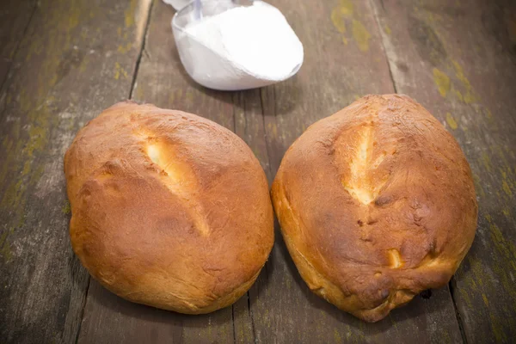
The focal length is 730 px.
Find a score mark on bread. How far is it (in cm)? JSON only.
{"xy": [178, 181], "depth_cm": 66.3}
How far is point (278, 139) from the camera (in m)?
0.847
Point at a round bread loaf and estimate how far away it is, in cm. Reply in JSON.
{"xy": [375, 205], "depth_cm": 65.0}
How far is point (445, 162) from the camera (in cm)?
68.1
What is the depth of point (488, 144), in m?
0.858
